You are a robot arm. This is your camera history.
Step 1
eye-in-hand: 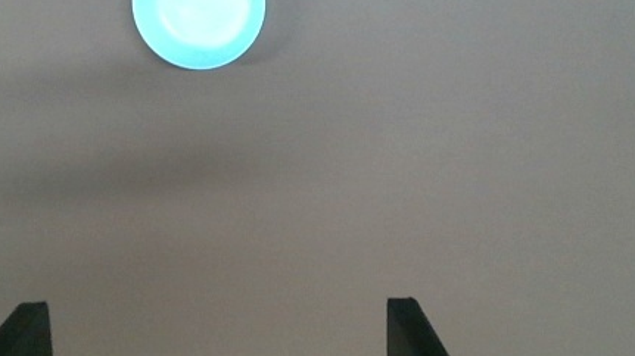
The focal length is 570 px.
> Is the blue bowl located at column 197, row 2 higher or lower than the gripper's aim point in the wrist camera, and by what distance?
4.4 inches up relative to the gripper axis.
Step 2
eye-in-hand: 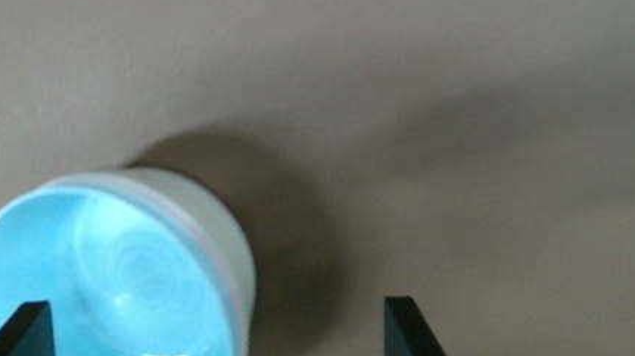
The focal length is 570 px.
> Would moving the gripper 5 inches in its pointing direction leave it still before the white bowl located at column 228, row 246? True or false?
false
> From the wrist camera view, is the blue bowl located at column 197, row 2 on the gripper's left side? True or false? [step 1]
true
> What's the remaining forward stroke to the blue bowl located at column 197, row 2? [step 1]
16.1 inches forward.
